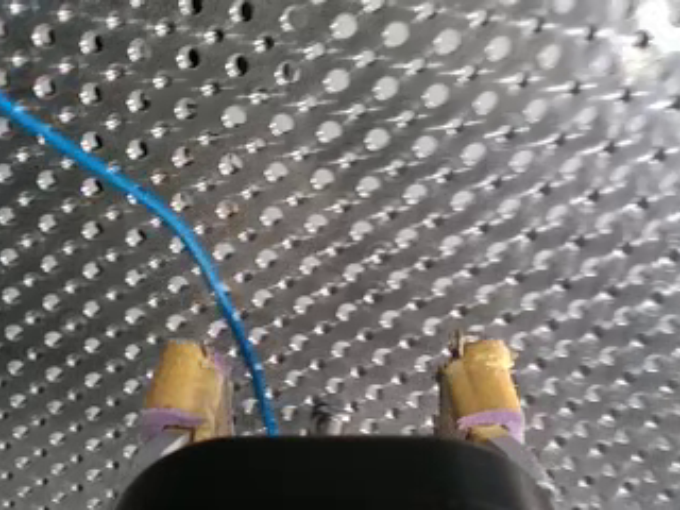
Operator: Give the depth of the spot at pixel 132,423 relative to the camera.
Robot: Around 32.6 centimeters
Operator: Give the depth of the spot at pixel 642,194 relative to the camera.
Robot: Around 25.9 centimeters
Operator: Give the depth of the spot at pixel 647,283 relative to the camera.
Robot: Around 27.8 centimeters
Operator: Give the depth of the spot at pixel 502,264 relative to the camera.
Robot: Around 28.0 centimeters
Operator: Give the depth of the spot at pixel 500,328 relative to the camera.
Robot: Around 29.2 centimeters
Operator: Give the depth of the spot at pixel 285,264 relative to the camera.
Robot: Around 28.8 centimeters
